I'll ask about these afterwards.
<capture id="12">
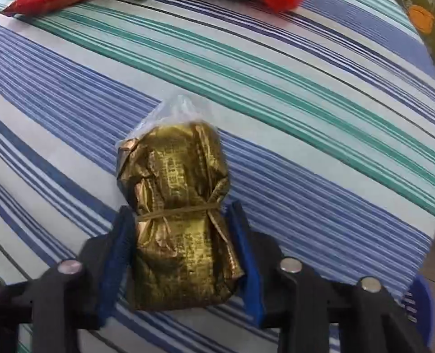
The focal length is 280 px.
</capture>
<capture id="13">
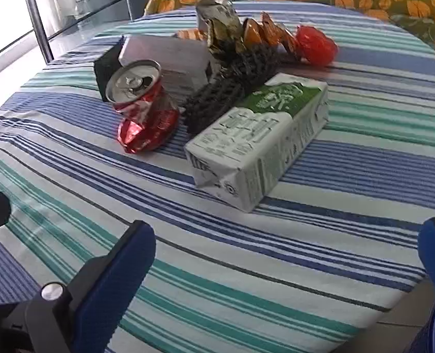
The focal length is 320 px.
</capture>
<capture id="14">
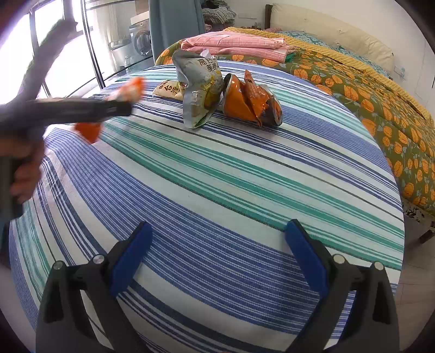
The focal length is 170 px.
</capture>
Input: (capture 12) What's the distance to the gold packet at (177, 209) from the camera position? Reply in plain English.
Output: The z-distance from the camera to the gold packet at (177, 209) is 0.104 m.
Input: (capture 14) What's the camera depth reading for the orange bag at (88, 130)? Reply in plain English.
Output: The orange bag at (88, 130) lies at roughly 0.146 m from the camera.
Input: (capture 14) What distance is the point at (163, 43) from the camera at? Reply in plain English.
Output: The camera depth at the point at (163, 43) is 1.189 m.
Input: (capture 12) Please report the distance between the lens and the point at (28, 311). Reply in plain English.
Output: Measured from the camera, the point at (28, 311) is 0.058 m away.
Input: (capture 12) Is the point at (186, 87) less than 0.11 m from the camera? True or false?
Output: false
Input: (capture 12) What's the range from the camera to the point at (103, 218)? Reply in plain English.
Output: Judging by eye, the point at (103, 218) is 0.128 m from the camera.
